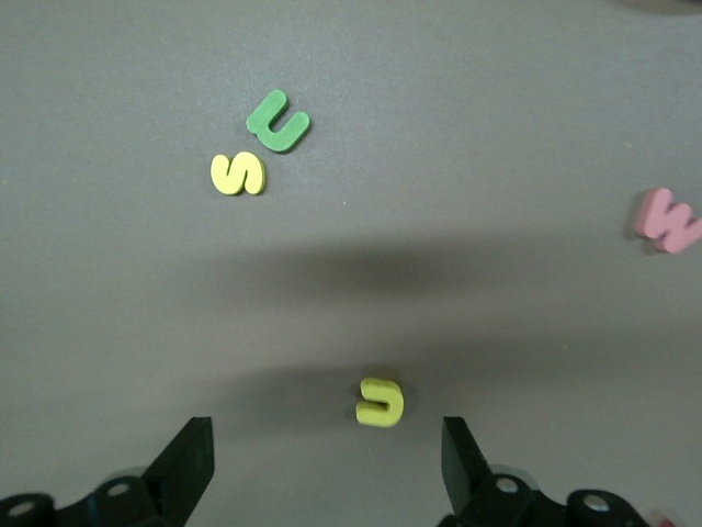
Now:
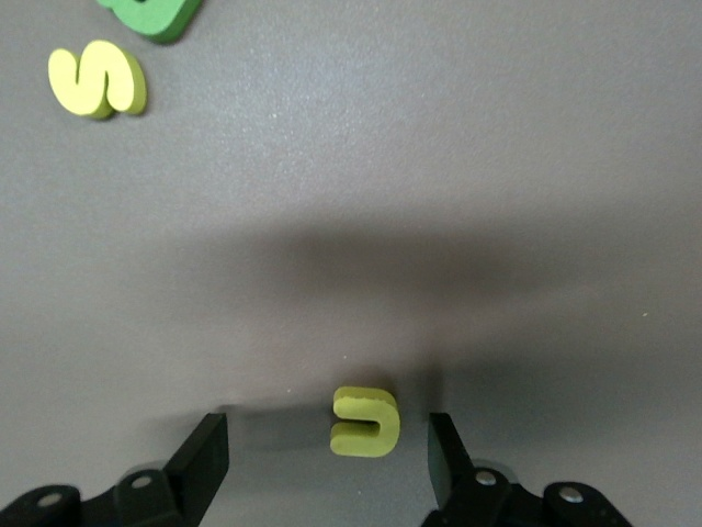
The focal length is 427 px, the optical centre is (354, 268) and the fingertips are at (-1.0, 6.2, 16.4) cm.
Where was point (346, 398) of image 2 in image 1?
[368, 386]
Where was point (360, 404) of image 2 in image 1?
[378, 391]
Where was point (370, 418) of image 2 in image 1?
[383, 401]
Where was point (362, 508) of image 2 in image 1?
[371, 463]
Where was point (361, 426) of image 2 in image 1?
[377, 405]
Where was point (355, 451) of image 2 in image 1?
[372, 421]
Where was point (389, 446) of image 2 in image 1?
[396, 419]
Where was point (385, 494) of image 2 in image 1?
[388, 452]
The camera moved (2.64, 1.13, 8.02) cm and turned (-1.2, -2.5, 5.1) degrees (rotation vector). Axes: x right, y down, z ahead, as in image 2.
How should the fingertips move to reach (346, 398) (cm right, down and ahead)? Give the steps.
In image 1: (368, 386)
Lens distortion: small
Without the rotation = (368, 386) rotated by (1.2, 2.5, -5.1) degrees = (397, 374)
Shift in x = 397 − 346 = 51 px
Pixels from centre = 397 − 354 = 43 px
Depth = (focal length × move right − pixels from centre × move ahead) / shift = (427 × 2.64 − 43 × 8.02) / 51 = (1127.28 − 344.86) / 51 = 782.42 / 51 = 15.3 cm
Right of the camera = (x − centre x) × depth / focal length = (346 − 354) × 15.3 / 427 = -0.3 cm
Down from the camera = (y − centre y) × depth / focal length = (398 − 268) × 15.3 / 427 = 4.7 cm
Offset = (right, down, depth) − fingertips = (-0.3, 4.7, 15.3) − (-1.0, 6.2, 16.4) = (0.7, -1.5, -1.1) cm
Is that point where the fingertips would close? maybe
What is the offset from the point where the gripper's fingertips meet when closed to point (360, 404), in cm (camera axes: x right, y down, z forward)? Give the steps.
In image 1: (378, 391)
Lens distortion: small
Without the rotation = (378, 391) rotated by (1.2, 2.5, -5.1) degrees = (407, 378)
Shift in x = 407 − 360 = 47 px
Pixels from centre = 407 − 354 = 53 px
Depth = (focal length × move right − pixels from centre × move ahead) / shift = (427 × 2.64 − 53 × 8.02) / 47 = (1127.28 − 425.06) / 47 = 702.22 / 47 = 14.9 cm
Right of the camera = (x − centre x) × depth / focal length = (360 − 354) × 14.9 / 427 = 0.2 cm
Down from the camera = (y − centre y) × depth / focal length = (404 − 268) × 14.9 / 427 = 4.7 cm
Offset = (right, down, depth) − fingertips = (0.2, 4.7, 14.9) − (-1.0, 6.2, 16.4) = (1.2, -1.5, -1.5) cm
Is that point where the fingertips would close? maybe
